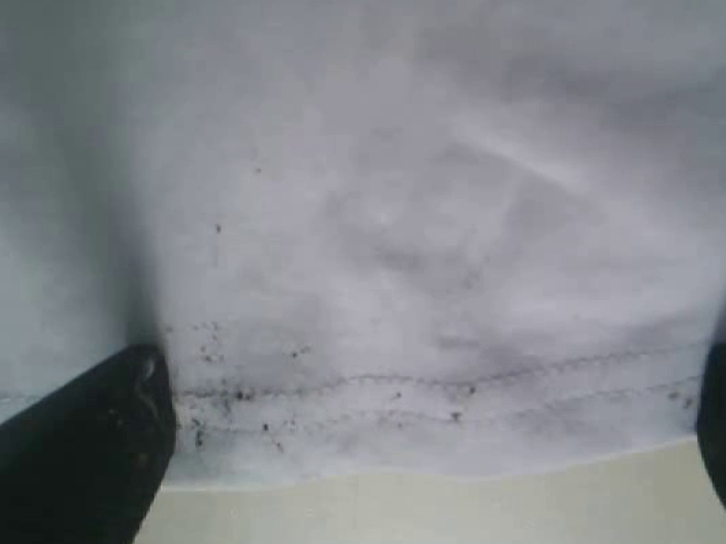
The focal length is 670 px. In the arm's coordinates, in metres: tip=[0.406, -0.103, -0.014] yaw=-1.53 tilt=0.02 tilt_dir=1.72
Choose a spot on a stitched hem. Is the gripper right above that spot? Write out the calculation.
Stitched hem: pixel (437, 398)
Going straight down, the gripper lands at: (442, 374)
Offset right in the image ≈ 0.000 m
Offset up in the image ≈ -0.005 m
Image right, in the arm's axes = (cos(yaw), sin(yaw)) = (cos(-1.53), sin(-1.53)) = (0.041, -0.999)
Image up, in the arm's axes = (-sin(yaw), cos(yaw)) = (0.999, 0.041)
Move = offset right · image right + offset up · image up = 0.000 · (0.041, -0.999) + (-0.005) · (0.999, 0.041) = (-0.005, 0.000) m
New position = tip + move = (0.406, -0.103) + (-0.005, 0.000) = (0.401, -0.103) m
Length of the move = √((-0.005)² + 0.000²) = 0.005 m
Lined up (within 0.02 m)? 0.005 < 0.02, so yes
